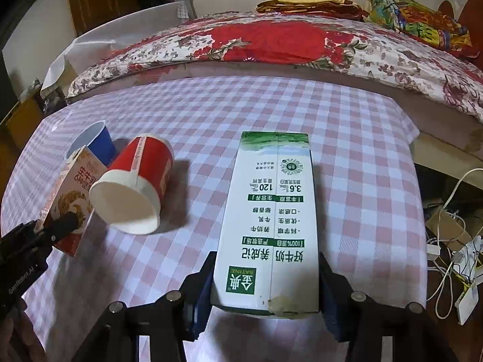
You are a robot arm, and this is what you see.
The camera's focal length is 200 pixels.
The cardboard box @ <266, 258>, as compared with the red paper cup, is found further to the right in the image.
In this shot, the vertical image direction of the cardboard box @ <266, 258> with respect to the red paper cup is down.
